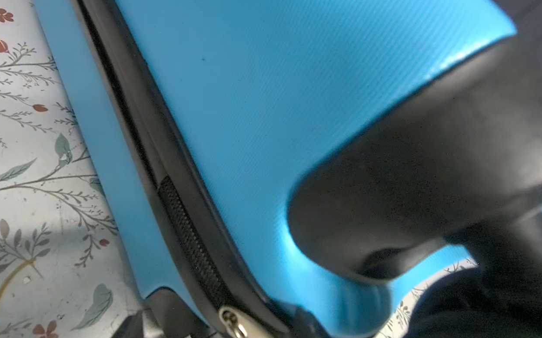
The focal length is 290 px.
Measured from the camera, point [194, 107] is eleven centimetres away.
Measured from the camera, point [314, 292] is ten centimetres away.
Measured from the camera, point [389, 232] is eight centimetres away.
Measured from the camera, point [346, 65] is seven centimetres away.
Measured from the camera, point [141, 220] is fifteen centimetres away.
